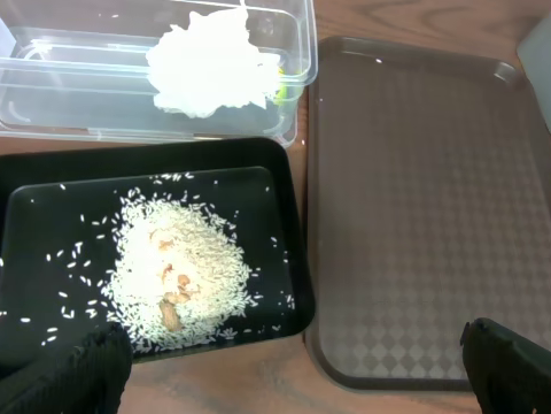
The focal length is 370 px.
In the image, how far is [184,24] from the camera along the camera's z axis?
15.83 inches

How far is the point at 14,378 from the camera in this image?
0.07 metres

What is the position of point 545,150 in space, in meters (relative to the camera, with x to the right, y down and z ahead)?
(0.338, -0.071, 0.445)

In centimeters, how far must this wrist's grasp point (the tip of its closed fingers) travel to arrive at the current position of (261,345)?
25.1

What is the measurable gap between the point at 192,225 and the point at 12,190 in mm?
172

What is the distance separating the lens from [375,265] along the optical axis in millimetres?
368

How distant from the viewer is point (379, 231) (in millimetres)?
383

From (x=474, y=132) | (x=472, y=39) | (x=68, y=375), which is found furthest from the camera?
(x=472, y=39)

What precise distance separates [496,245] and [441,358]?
5.55 inches

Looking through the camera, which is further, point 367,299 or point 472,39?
point 472,39

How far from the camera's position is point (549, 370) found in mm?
63

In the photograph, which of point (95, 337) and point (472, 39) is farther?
point (472, 39)

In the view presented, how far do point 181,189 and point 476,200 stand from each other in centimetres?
32.5

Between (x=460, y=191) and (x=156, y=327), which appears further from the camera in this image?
(x=460, y=191)

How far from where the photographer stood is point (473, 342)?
0.292 feet

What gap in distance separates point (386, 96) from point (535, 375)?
1.442 ft

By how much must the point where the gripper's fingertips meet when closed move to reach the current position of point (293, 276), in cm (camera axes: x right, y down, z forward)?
(1.3, 3.2, 25.9)

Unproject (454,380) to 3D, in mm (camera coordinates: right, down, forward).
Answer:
(163, 158, 330)

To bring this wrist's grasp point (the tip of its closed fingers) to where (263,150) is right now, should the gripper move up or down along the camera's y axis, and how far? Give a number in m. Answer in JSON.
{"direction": "up", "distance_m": 0.092}

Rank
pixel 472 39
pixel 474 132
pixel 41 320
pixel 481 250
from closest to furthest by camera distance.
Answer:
pixel 41 320 → pixel 481 250 → pixel 474 132 → pixel 472 39

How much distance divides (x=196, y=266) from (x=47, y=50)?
31.4cm

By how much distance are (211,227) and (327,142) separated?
163 millimetres

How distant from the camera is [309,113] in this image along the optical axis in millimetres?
428

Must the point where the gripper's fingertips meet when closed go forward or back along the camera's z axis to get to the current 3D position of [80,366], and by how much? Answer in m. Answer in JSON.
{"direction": "back", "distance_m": 0.019}

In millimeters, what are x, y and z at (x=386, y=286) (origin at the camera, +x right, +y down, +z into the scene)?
(109, 78, 360)

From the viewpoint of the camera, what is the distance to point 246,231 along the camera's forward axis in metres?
0.37

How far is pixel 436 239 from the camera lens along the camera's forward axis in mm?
386
